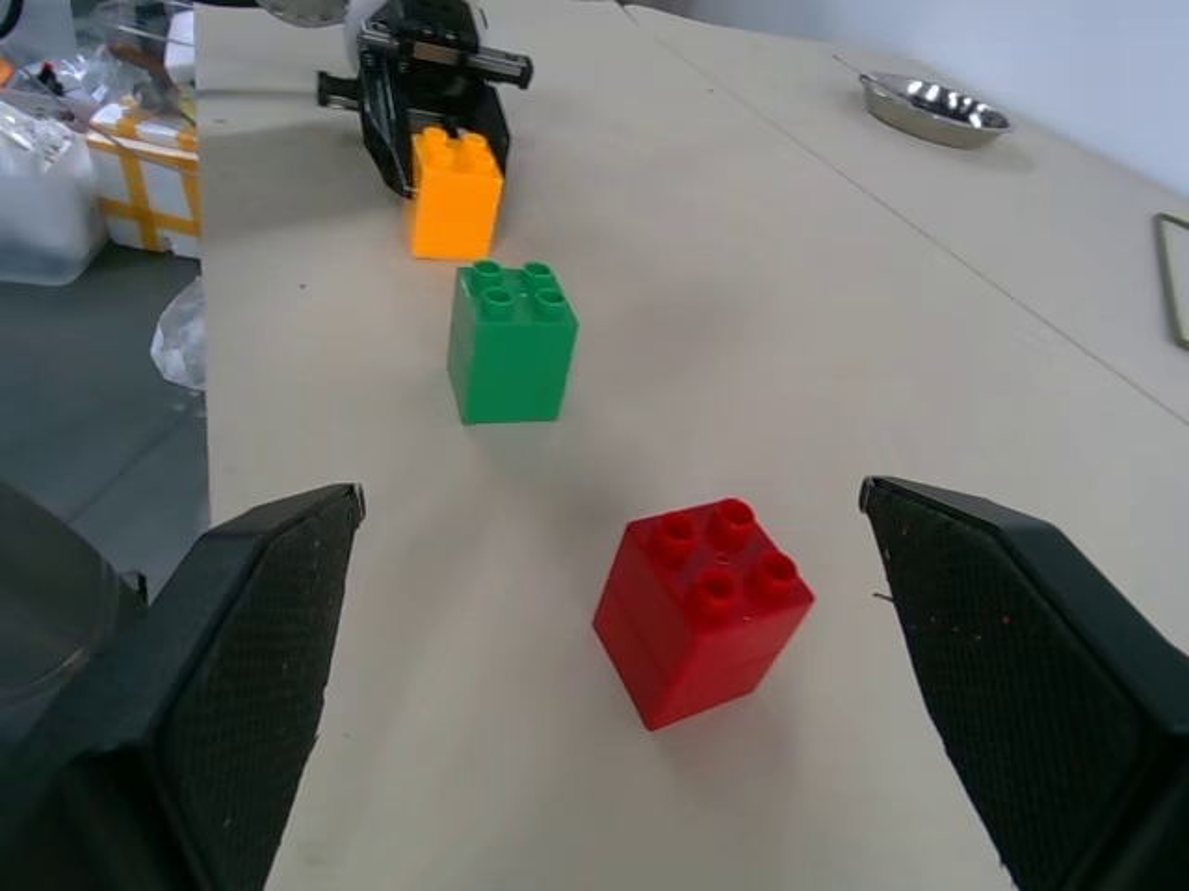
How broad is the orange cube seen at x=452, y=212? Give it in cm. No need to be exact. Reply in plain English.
The real width of the orange cube seen at x=452, y=212 is roughly 3 centimetres.
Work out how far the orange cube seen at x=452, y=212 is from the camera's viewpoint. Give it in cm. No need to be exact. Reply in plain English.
The distance from the camera to the orange cube seen at x=452, y=212 is 29 centimetres.
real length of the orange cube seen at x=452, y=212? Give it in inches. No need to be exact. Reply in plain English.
Physically, the orange cube seen at x=452, y=212 is about 2 inches in length.
